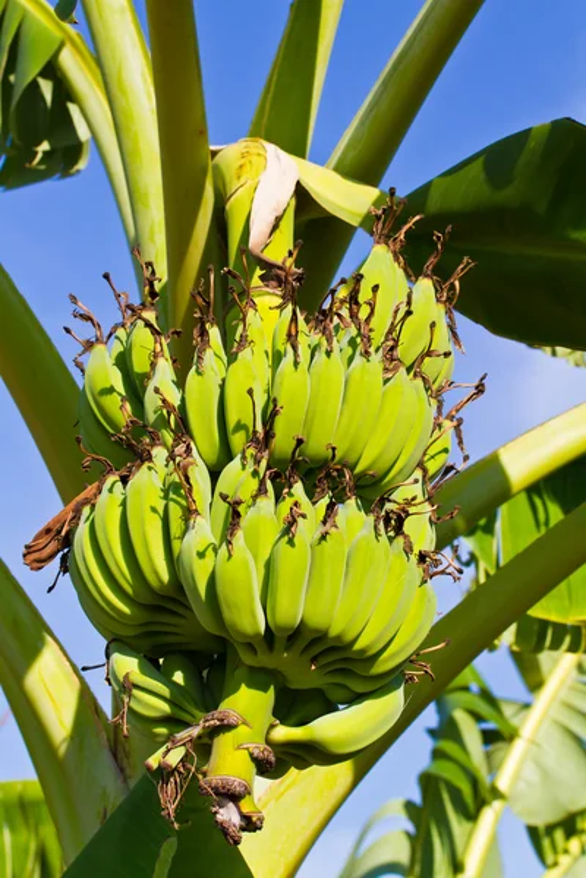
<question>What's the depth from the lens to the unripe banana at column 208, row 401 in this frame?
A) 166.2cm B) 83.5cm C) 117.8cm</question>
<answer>C)</answer>
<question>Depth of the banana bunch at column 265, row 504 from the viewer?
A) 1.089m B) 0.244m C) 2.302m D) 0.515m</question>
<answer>A)</answer>
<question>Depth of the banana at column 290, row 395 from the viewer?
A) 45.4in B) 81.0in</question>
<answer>A)</answer>
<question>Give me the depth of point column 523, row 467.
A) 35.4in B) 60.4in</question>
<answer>B)</answer>
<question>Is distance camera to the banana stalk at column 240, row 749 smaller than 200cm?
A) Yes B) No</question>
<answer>A)</answer>
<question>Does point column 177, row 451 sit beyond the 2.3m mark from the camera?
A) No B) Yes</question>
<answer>A)</answer>
